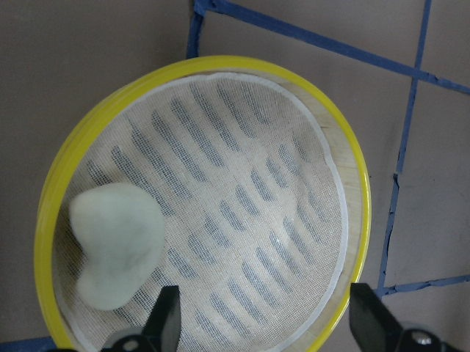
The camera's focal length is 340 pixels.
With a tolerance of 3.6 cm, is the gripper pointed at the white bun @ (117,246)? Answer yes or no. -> No
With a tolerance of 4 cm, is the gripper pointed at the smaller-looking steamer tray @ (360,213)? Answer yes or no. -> No
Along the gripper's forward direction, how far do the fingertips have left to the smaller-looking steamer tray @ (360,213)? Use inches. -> 4.2 in
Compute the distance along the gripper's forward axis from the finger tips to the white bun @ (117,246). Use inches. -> 1.4 in
